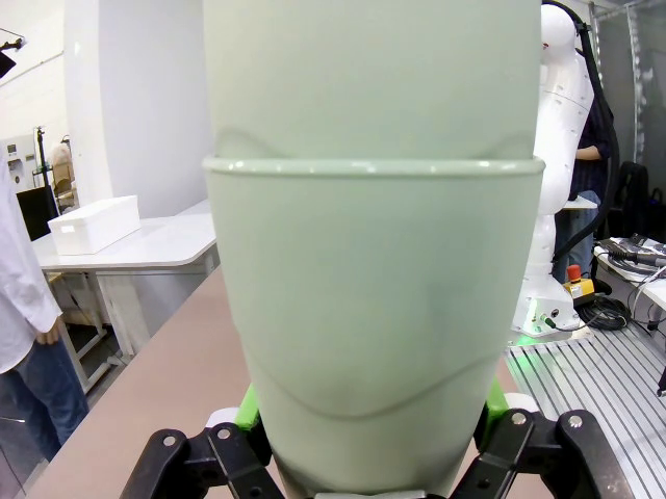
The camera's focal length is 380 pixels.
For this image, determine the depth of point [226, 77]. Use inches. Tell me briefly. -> In camera coordinates, point [226, 77] has a depth of 2.4 inches.
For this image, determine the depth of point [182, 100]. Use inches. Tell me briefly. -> In camera coordinates, point [182, 100] has a depth of 92.2 inches.
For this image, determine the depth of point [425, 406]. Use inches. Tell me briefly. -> In camera coordinates, point [425, 406] has a depth of 3.1 inches.
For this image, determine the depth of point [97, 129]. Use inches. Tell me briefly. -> In camera coordinates, point [97, 129] has a depth of 62.4 inches.
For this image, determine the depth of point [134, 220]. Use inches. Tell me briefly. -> In camera coordinates, point [134, 220] has a depth of 56.9 inches.
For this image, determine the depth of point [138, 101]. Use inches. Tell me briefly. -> In camera coordinates, point [138, 101] has a depth of 73.0 inches.
